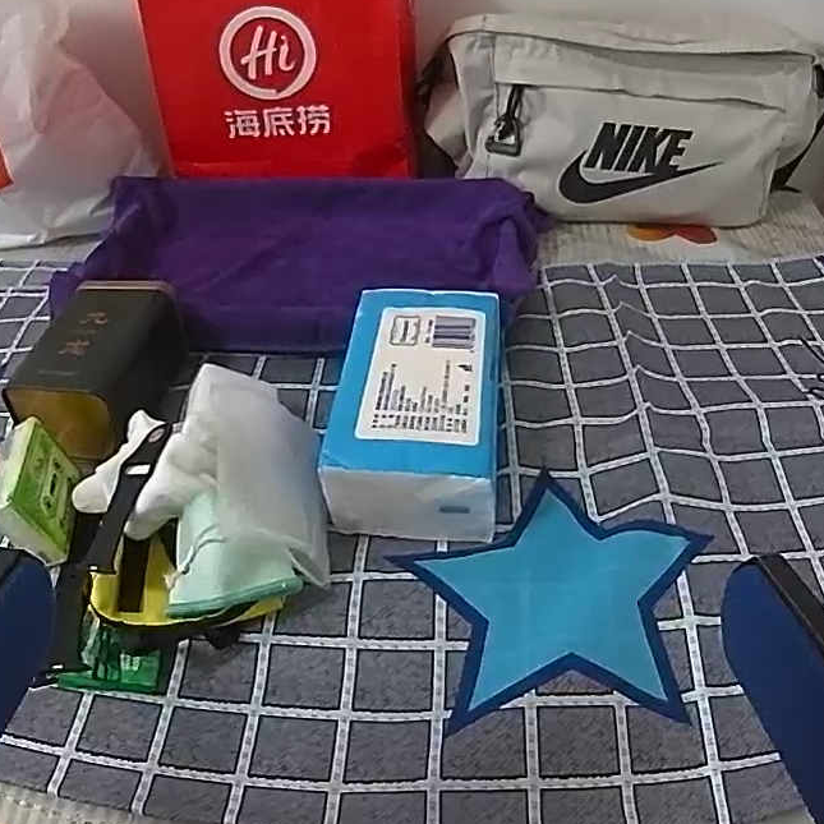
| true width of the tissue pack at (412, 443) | 9 cm. |
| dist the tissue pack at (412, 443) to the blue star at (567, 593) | 11 cm. |
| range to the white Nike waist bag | 64 cm. |
